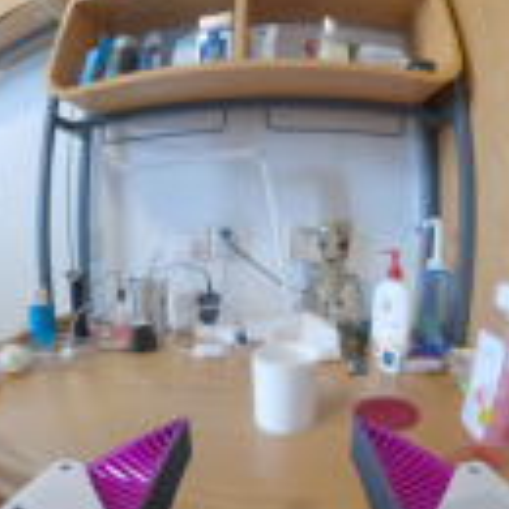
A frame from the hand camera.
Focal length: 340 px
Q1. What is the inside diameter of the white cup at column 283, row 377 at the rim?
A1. About 7.0 cm

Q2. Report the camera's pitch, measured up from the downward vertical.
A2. About 86°

